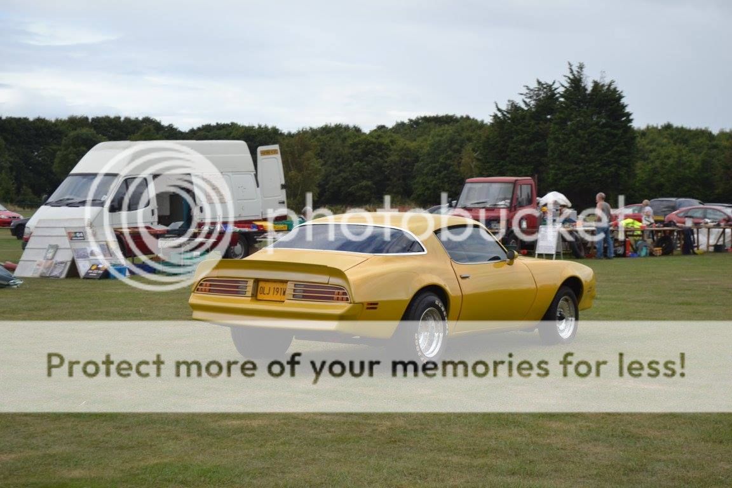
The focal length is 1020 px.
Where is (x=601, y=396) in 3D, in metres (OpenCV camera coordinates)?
(1.82, 1.18, 7.88)

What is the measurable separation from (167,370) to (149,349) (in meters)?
1.35

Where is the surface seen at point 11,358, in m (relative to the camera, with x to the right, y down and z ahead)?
(-3.38, 1.09, 9.72)

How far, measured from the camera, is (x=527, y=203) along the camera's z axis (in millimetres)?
31391

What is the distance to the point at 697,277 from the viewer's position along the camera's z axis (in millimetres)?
21203

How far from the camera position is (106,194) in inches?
993

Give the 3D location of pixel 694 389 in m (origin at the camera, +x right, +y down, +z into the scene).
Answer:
(2.67, 1.18, 8.27)

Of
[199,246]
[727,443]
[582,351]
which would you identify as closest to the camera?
[727,443]

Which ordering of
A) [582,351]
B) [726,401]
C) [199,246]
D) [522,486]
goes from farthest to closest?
[199,246] → [582,351] → [726,401] → [522,486]

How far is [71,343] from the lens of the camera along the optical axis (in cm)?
1086

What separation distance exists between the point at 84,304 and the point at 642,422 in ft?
33.6

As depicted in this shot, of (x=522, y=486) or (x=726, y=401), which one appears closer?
(x=522, y=486)

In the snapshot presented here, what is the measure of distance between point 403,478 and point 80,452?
6.45 ft

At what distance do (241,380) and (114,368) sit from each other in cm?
136

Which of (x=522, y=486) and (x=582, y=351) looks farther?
(x=582, y=351)

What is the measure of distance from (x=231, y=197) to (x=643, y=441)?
22614 mm

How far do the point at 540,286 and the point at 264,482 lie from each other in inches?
235

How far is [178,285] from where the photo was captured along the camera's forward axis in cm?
1919

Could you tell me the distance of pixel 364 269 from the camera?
8820 millimetres

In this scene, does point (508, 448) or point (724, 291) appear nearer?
point (508, 448)

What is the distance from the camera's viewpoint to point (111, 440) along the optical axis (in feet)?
20.7

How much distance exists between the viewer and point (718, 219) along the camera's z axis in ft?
145

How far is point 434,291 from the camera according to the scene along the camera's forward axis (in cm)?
936
